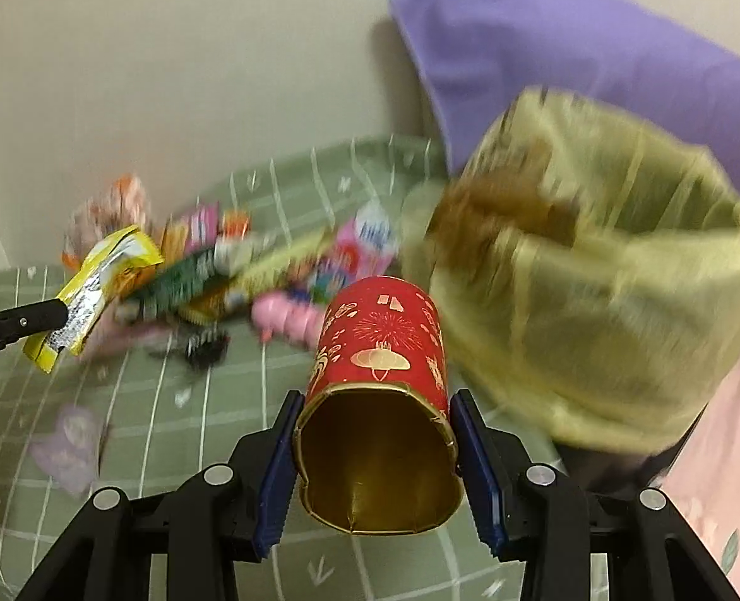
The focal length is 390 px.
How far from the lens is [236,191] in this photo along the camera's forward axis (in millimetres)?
385

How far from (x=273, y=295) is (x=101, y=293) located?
142 mm

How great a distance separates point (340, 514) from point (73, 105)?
49.1cm

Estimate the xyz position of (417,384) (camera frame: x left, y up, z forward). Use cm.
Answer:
(-1.2, -2.2, 9.9)

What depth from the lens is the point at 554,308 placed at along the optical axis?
170 mm

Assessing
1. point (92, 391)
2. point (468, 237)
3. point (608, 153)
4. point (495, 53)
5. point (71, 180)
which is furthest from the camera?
point (71, 180)

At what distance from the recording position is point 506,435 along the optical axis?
9.2 centimetres

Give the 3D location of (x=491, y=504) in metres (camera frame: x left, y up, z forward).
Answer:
(-0.025, -0.043, 0.071)

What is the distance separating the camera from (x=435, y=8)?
30.5cm

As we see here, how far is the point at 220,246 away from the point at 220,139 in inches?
6.72

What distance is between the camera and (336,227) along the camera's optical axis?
0.352 metres

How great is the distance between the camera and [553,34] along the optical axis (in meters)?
0.282

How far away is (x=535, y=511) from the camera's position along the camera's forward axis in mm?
67

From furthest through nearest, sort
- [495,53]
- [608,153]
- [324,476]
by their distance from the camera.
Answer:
[495,53] > [608,153] > [324,476]

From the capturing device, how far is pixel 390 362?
0.104 meters

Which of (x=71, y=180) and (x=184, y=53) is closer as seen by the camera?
(x=184, y=53)

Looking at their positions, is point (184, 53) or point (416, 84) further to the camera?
point (416, 84)

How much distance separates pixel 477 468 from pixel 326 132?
1.319ft

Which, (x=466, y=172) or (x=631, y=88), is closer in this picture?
(x=466, y=172)

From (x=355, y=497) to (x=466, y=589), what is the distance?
0.368ft

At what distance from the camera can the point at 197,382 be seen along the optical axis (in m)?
0.284

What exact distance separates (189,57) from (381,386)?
41.4 cm

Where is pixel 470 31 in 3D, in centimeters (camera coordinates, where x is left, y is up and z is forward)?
(-9.7, 26.3, 30.7)
